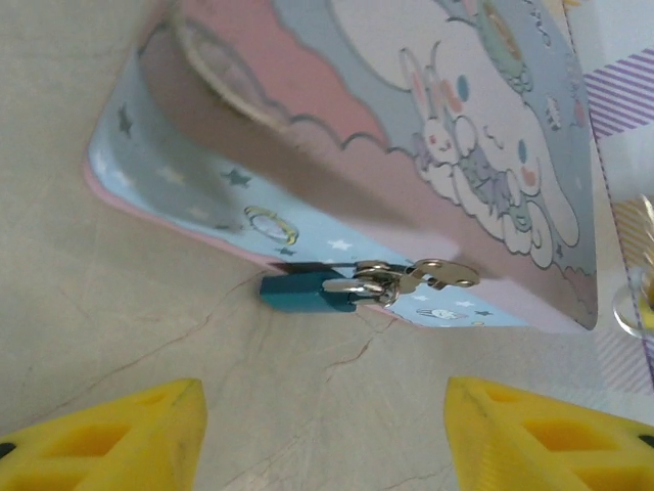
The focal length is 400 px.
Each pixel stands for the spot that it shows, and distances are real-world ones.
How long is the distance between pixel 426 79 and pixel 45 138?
0.331 feet

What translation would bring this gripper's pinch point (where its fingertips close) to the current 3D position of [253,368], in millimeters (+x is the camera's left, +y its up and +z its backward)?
(24, -6, -44)

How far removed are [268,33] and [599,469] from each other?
0.273ft

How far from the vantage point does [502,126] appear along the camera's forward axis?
0.119m

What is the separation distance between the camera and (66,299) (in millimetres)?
105

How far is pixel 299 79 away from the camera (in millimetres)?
68

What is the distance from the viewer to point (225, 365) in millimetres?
131

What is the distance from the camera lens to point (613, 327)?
15.90 inches

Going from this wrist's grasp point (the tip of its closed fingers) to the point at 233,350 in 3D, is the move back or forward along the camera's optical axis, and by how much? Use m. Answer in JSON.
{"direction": "forward", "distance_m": 0.040}

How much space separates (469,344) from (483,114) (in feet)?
0.497

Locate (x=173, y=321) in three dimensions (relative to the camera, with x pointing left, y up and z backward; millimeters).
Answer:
(45, -23, -122)

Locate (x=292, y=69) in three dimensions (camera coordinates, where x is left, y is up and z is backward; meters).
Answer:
(0.005, 0.030, -0.068)

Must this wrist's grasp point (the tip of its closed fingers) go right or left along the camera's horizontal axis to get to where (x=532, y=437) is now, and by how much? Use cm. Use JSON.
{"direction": "right", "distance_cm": 3.3}

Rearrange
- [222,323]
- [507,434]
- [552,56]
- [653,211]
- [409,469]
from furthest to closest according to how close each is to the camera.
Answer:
1. [653,211]
2. [409,469]
3. [552,56]
4. [222,323]
5. [507,434]

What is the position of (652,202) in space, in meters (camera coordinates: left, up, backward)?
(-0.420, 0.057, -0.503)

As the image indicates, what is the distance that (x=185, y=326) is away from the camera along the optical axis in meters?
0.124

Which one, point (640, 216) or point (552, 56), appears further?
point (640, 216)

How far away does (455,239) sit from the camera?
0.094 m

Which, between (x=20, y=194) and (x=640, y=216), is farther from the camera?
(x=640, y=216)

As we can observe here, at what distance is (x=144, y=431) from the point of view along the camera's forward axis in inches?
2.62

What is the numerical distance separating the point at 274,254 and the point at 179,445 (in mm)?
61

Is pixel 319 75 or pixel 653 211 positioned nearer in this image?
pixel 319 75

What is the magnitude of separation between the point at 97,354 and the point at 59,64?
82 mm

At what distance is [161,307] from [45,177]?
1.85 inches

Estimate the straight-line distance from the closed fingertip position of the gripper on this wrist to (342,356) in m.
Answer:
0.072

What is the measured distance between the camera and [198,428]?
0.090m

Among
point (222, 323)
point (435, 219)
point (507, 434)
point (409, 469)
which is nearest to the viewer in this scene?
point (507, 434)
